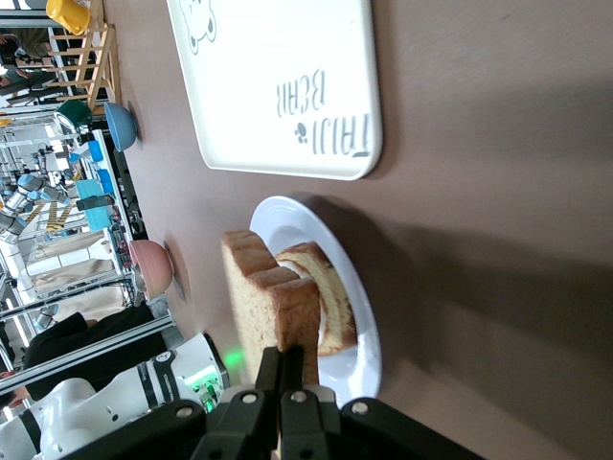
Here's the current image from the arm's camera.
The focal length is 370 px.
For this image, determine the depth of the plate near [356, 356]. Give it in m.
0.324 metres
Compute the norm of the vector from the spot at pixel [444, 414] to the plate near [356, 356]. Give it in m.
0.081 metres
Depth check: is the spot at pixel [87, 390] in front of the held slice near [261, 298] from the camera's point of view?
No
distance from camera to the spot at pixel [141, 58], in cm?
75.6 centimetres
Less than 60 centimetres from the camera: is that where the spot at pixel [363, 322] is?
Yes
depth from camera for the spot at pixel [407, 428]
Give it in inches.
3.9 inches
